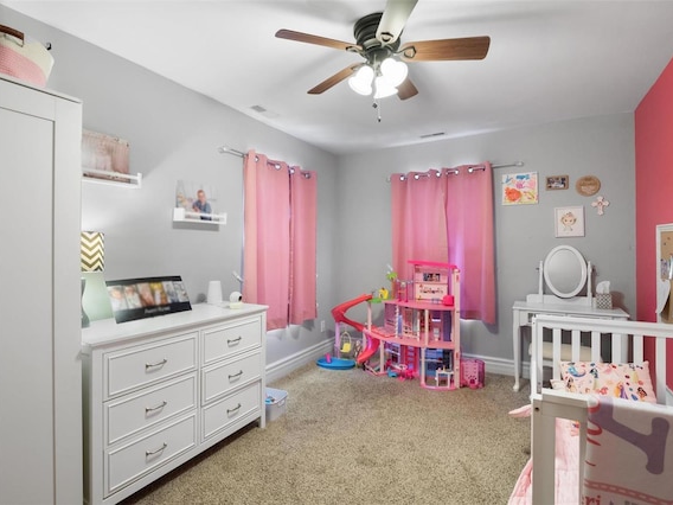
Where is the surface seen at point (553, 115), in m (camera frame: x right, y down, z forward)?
(1.94, -1.23, 3.36)

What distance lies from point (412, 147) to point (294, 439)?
3.20 meters

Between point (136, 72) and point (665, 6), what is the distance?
2.93m

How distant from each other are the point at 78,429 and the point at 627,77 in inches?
152

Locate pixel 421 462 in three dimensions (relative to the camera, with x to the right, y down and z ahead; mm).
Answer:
(492, 1226, 2160)

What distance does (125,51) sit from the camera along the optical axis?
2.19 meters

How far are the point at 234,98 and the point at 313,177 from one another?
131 cm

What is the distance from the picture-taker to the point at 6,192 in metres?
1.35

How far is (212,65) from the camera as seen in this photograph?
7.73 ft

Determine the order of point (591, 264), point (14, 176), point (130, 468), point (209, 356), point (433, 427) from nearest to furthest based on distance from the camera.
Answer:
point (14, 176) → point (130, 468) → point (209, 356) → point (433, 427) → point (591, 264)

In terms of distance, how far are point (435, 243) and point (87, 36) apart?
329 centimetres

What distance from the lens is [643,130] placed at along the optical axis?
9.91ft

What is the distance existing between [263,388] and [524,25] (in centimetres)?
271

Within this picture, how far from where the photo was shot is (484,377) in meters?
3.47

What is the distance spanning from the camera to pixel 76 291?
5.16ft

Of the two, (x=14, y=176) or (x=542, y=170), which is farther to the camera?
(x=542, y=170)

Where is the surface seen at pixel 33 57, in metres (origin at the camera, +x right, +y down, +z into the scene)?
(-1.26, -0.81, 1.48)

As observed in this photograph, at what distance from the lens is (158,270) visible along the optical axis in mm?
2477

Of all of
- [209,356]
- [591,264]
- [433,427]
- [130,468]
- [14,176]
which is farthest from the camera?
[591,264]

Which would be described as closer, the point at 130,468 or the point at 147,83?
the point at 130,468

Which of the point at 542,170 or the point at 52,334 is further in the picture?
the point at 542,170

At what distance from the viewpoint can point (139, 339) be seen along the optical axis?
1.80 metres

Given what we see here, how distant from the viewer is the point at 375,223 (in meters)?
4.42
